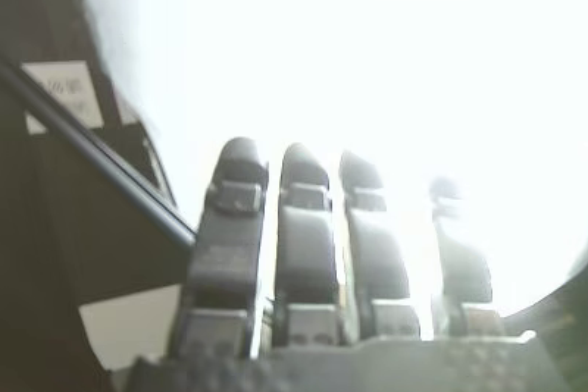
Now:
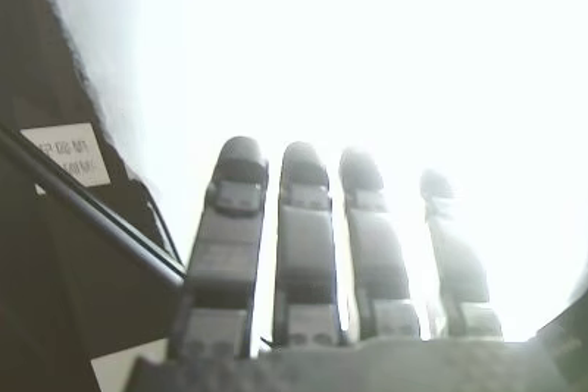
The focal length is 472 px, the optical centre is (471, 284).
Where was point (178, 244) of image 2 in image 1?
[178, 190]
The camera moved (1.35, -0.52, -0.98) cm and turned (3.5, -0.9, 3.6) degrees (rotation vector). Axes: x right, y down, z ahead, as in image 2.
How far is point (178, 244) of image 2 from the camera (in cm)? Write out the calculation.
Match in image 1: (178, 190)
Lens distortion: too large to triangulate
Depth by eye ≈ 44.5 cm
